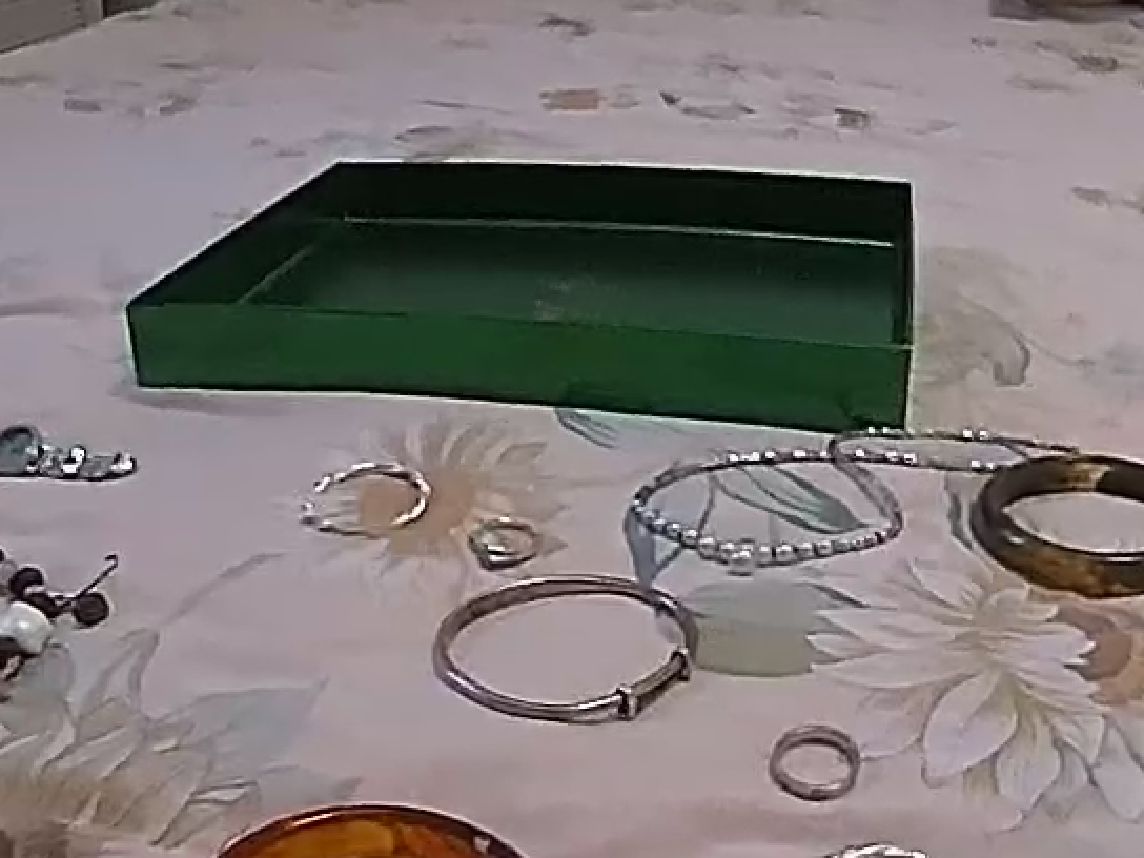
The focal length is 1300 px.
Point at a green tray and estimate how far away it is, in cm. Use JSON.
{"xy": [663, 291], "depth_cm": 56.4}
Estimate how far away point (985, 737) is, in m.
0.305
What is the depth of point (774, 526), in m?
0.392
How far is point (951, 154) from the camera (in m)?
0.801
